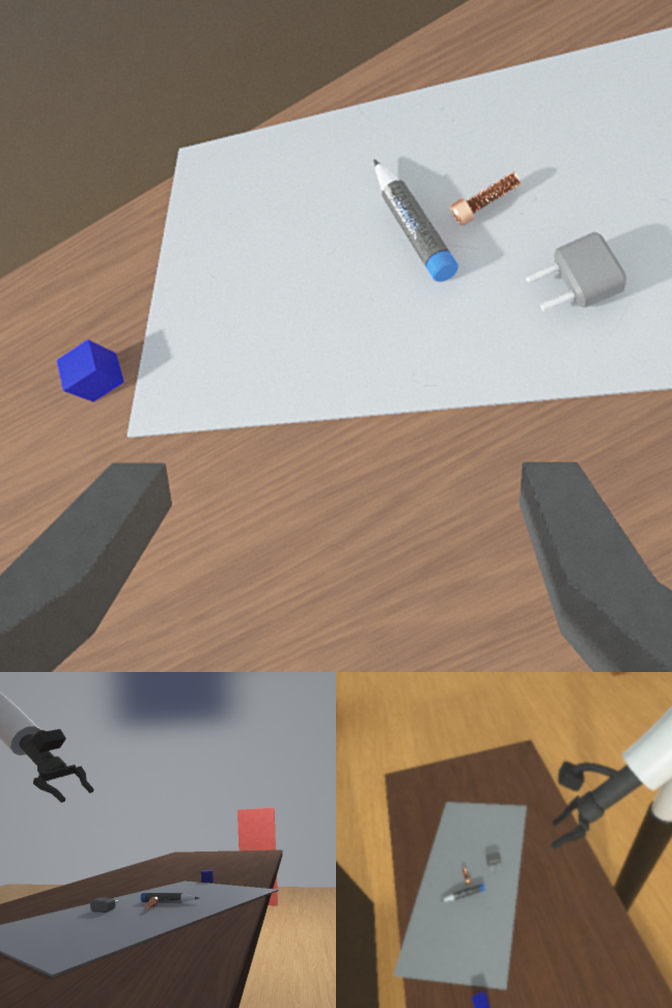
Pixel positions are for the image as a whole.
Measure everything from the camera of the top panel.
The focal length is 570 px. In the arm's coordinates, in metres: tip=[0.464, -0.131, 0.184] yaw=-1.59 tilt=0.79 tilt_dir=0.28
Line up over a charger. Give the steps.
Charger: at (584, 272)
Going straight down, the gripper lands at: (501, 547)
Offset right in the image ~ 0.056 m
Offset up in the image ~ 0.134 m
Image right, in the arm's axes = (cos(yaw), sin(yaw)) = (cos(-1.59), sin(-1.59)) = (-0.019, -1.000)
Image up, in the arm's axes = (-sin(yaw), cos(yaw)) = (1.000, -0.019)
Move = offset right * image right + offset up * image up = 0.056 * (-0.019, -1.000) + 0.134 * (1.000, -0.019) = (0.133, -0.059) m
Goal = tip + move = (0.464, -0.131) + (0.133, -0.059) = (0.597, -0.190) m
Length of the move = sqrt(0.133**2 + (-0.059)**2) = 0.145 m
Already lined up (within 0.02 m)? 0.145 >= 0.02, so no
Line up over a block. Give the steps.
Block: at (90, 371)
Going straight down, the gripper lands at: (501, 547)
Offset right in the image ~ -0.253 m
Offset up in the image ~ 0.110 m
Image right, in the arm's axes = (cos(yaw), sin(yaw)) = (cos(-1.59), sin(-1.59)) = (-0.019, -1.000)
Image up, in the arm's axes = (-sin(yaw), cos(yaw)) = (1.000, -0.019)
Move = offset right * image right + offset up * image up = -0.253 * (-0.019, -1.000) + 0.110 * (1.000, -0.019) = (0.115, 0.251) m
Goal = tip + move = (0.464, -0.131) + (0.115, 0.251) = (0.579, 0.120) m
Length of the move = sqrt(0.115**2 + 0.251**2) = 0.276 m
Already lined up (within 0.02 m)? 0.276 >= 0.02, so no
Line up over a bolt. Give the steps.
Bolt: at (483, 200)
Going straight down, the gripper lands at: (501, 547)
Offset right in the image ~ 0.006 m, ignoring height (the point only appears left of the landing spot because of the viewpoint)
Offset up in the image ~ 0.197 m
Image right, in the arm's axes = (cos(yaw), sin(yaw)) = (cos(-1.59), sin(-1.59)) = (-0.019, -1.000)
Image up, in the arm's axes = (-sin(yaw), cos(yaw)) = (1.000, -0.019)
Move = offset right * image right + offset up * image up = 0.006 * (-0.019, -1.000) + 0.197 * (1.000, -0.019) = (0.197, -0.010) m
Goal = tip + move = (0.464, -0.131) + (0.197, -0.010) = (0.661, -0.141) m
Length of the move = sqrt(0.197**2 + (-0.010)**2) = 0.197 m
Already lined up (within 0.02 m)? 0.197 >= 0.02, so no
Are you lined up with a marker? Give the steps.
Marker: at (416, 226)
Going straight down, the gripper lands at: (501, 547)
Offset right in the image ~ -0.035 m
Offset up in the image ~ 0.182 m
Image right, in the arm's axes = (cos(yaw), sin(yaw)) = (cos(-1.59), sin(-1.59)) = (-0.019, -1.000)
Image up, in the arm's axes = (-sin(yaw), cos(yaw)) = (1.000, -0.019)
Move = offset right * image right + offset up * image up = -0.035 * (-0.019, -1.000) + 0.182 * (1.000, -0.019) = (0.183, 0.032) m
Goal = tip + move = (0.464, -0.131) + (0.183, 0.032) = (0.647, -0.099) m
Length of the move = sqrt(0.183**2 + 0.032**2) = 0.186 m
Lined up (within 0.02 m)? 0.186 >= 0.02, so no
